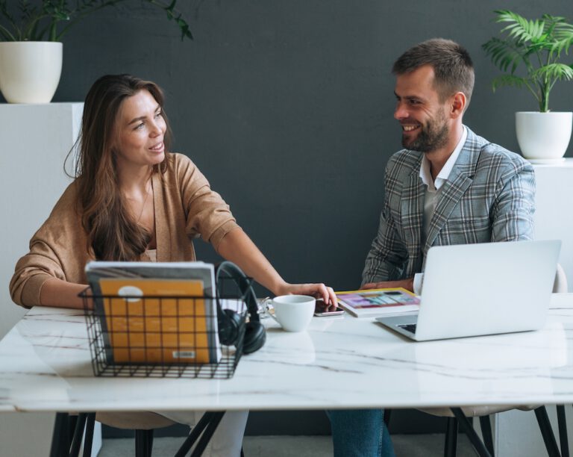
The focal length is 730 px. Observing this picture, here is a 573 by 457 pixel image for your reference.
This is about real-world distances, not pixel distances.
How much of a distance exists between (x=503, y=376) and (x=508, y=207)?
0.97m

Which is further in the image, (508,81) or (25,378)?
(508,81)

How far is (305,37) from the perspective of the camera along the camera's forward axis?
9.21 ft

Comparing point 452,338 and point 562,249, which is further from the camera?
point 562,249

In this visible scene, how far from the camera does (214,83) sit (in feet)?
9.23

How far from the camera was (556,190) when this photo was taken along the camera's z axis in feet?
8.62

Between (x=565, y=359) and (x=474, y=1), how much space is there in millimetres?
1776

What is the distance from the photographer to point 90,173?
85.7 inches

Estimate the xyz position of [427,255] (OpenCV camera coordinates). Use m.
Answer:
(0.28, 0.05, 1.47)

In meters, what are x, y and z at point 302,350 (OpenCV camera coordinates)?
(0.03, 0.25, 1.52)

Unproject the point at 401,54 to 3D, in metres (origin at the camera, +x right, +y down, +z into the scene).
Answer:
(0.44, -0.68, 2.84)

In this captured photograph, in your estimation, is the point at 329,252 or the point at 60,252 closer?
the point at 60,252

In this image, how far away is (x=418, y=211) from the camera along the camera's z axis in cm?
240

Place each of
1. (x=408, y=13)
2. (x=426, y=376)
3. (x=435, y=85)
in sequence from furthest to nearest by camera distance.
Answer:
(x=408, y=13) > (x=435, y=85) > (x=426, y=376)

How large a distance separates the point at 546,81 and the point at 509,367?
5.14ft

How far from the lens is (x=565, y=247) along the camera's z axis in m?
2.67

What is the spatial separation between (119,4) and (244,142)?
0.70m

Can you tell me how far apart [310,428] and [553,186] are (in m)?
1.37

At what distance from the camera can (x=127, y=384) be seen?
1338 millimetres

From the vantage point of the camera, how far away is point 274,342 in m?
1.58

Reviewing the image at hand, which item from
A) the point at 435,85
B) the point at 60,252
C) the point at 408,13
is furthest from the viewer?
the point at 408,13

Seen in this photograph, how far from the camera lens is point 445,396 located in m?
1.27

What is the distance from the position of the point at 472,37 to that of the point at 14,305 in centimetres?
200
